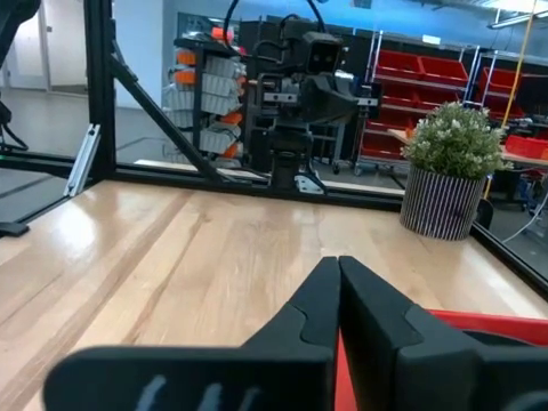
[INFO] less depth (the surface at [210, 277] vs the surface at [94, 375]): The surface at [94, 375].
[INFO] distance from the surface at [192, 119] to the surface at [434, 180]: 2564 millimetres.
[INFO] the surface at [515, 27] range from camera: 4212 millimetres.
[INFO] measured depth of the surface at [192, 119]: 2923 millimetres.
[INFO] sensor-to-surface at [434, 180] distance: 607 millimetres.
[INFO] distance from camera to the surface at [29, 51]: 4540 millimetres.
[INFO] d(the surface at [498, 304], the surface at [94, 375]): 526 millimetres.
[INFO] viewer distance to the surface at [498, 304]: 450 millimetres.
